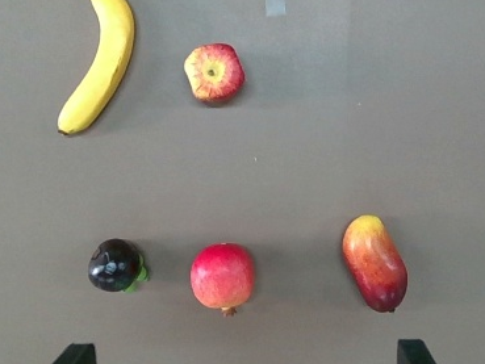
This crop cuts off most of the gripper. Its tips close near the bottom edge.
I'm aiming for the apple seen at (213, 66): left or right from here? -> left
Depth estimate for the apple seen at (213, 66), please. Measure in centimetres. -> 56.7 cm
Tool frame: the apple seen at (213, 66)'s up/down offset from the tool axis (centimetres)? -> 13.1 cm up
